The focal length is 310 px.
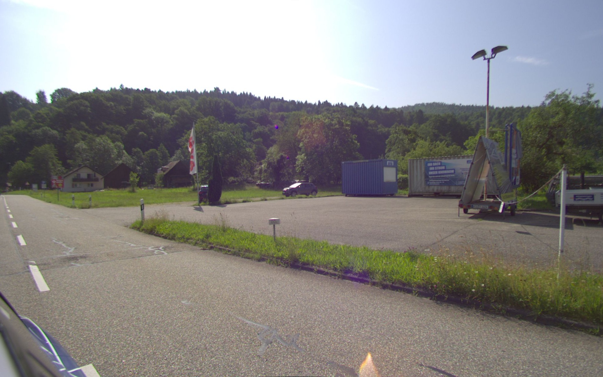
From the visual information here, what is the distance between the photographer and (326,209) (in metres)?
16.7

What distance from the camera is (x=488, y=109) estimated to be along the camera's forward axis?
13845 millimetres

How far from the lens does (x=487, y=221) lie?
10.6m

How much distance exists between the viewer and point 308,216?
13688 millimetres

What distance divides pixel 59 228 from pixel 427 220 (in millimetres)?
15107

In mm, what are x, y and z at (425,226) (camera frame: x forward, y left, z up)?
(9976, -4083, -1202)

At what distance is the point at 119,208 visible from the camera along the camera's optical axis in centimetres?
2539

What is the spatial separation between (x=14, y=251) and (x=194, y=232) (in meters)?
4.58

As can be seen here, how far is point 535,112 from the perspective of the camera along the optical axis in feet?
99.0

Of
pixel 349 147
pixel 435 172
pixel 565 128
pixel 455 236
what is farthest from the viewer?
pixel 349 147

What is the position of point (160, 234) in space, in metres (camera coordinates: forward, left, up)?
(11.19, 4.85, -1.62)

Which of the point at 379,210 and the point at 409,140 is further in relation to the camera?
the point at 409,140

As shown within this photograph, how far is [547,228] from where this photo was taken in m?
8.99

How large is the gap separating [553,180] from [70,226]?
25.5 meters

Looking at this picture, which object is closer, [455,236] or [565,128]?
[455,236]

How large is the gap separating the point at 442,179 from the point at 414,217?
11106mm

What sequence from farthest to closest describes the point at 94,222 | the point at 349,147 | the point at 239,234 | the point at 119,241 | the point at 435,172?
the point at 349,147
the point at 435,172
the point at 94,222
the point at 119,241
the point at 239,234

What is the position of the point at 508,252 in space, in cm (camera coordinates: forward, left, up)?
(657, -444, -132)

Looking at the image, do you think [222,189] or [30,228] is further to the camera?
[222,189]

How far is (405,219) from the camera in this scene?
11.7m

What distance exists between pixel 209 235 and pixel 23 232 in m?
8.69

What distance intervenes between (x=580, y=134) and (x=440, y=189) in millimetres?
22200

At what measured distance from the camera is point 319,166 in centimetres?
5018
